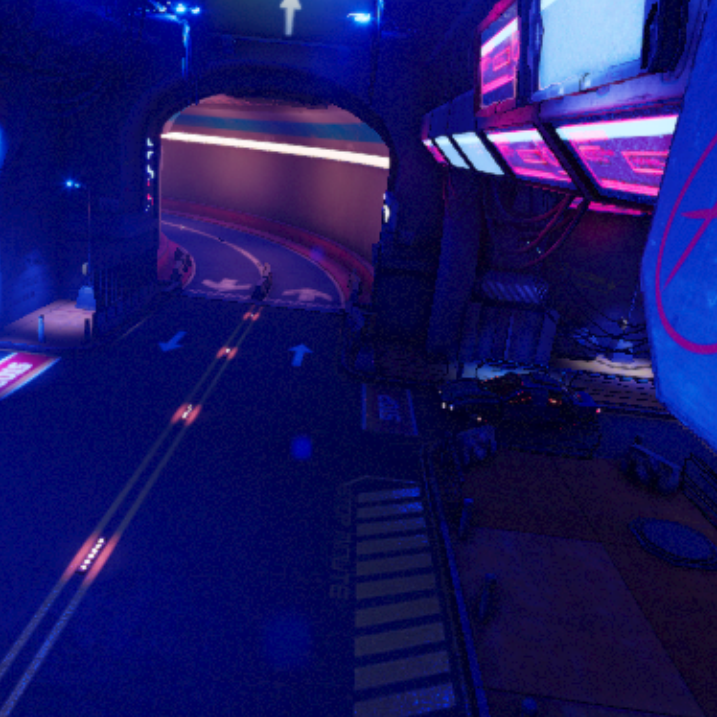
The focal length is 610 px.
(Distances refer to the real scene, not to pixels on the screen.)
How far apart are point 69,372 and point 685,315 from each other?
22.0 meters

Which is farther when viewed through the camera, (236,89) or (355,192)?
(355,192)

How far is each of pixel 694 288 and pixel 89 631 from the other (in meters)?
11.4

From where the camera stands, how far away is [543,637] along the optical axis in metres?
12.5

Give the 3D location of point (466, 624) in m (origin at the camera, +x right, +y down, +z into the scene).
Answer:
(2.09, 5.24, 12.56)

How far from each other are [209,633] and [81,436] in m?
8.70

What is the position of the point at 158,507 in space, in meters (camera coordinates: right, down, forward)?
(-5.01, 3.67, 14.99)

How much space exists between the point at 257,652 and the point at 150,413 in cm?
1042

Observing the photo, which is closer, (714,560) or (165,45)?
(714,560)

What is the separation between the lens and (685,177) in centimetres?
417

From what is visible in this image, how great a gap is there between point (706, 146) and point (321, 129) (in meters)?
48.3

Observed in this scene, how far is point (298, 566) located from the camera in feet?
45.0

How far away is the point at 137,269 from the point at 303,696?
2301cm

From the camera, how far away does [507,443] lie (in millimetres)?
21143

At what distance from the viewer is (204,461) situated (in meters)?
17.4

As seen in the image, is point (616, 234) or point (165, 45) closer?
point (165, 45)

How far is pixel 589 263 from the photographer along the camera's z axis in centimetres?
3067

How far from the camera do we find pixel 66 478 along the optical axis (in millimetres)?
15566

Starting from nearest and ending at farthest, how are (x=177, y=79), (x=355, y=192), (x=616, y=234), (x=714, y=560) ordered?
(x=714, y=560), (x=177, y=79), (x=616, y=234), (x=355, y=192)

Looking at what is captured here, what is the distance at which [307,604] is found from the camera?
12.6 m

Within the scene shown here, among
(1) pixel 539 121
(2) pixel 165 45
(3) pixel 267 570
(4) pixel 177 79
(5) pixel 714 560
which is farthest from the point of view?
(4) pixel 177 79

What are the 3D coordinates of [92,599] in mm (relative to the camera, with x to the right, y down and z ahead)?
(-5257, 4725, 11867)

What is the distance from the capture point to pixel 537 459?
19921 mm
